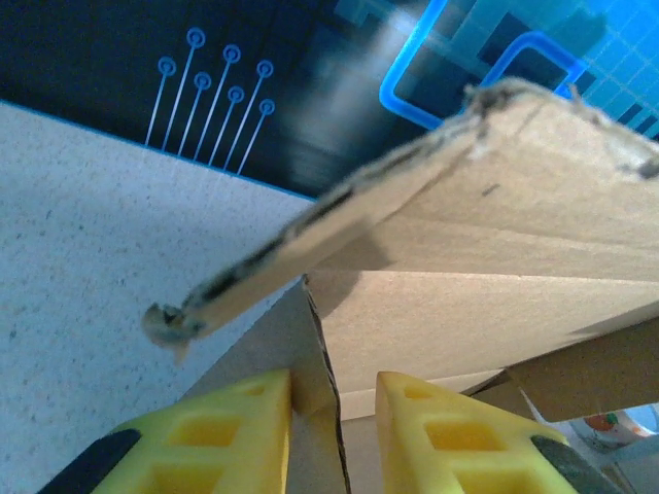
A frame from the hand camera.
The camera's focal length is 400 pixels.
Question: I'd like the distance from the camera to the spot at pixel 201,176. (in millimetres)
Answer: 451 millimetres

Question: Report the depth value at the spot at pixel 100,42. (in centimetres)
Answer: 38.2 centimetres

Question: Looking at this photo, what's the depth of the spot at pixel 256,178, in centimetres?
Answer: 52.2 centimetres

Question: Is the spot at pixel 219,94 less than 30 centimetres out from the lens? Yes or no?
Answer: no

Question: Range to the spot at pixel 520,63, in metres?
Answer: 0.477 metres

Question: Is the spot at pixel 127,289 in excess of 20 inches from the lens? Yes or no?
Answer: no

